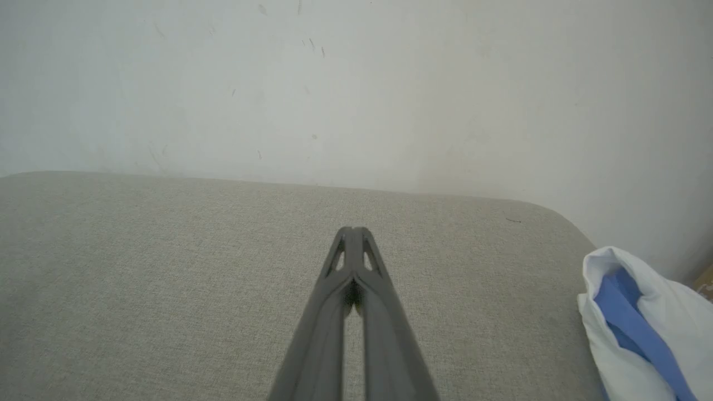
Given 20 inches, is the spot at pixel (230, 236) nearer the camera than that? Yes or no?
Yes.
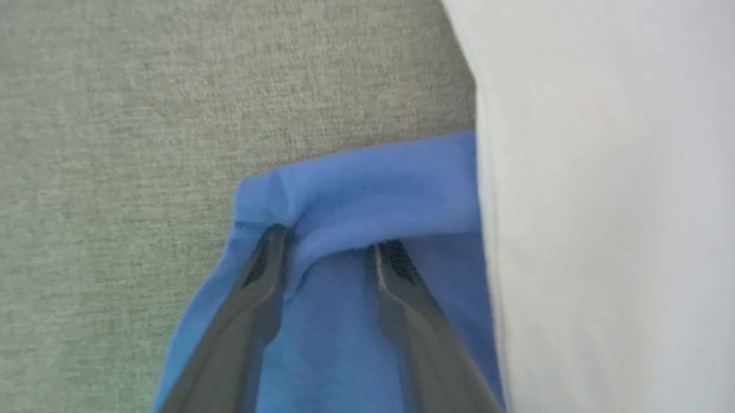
Given 7 inches, is the spot at pixel (145, 148) nearer the camera than that? Yes or no?
Yes.
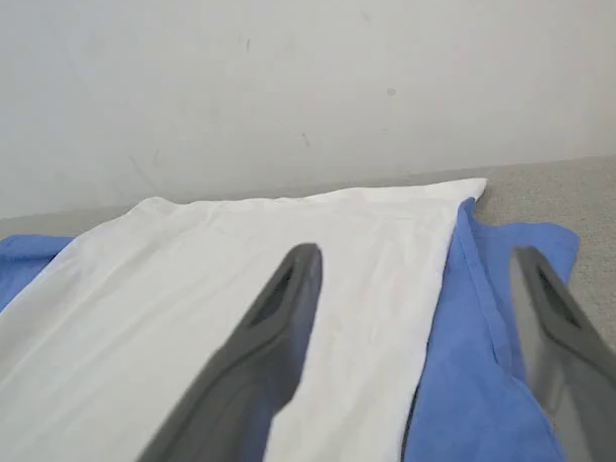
Given 20 inches, is the spot at pixel (271, 107) nearer the camera than that? Yes or no?
No.
